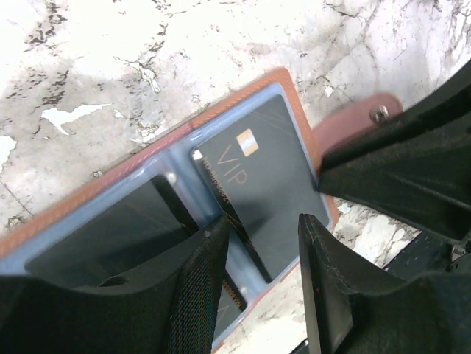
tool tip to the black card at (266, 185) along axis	0.9 inches
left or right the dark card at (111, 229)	left
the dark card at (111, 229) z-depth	4.8 inches
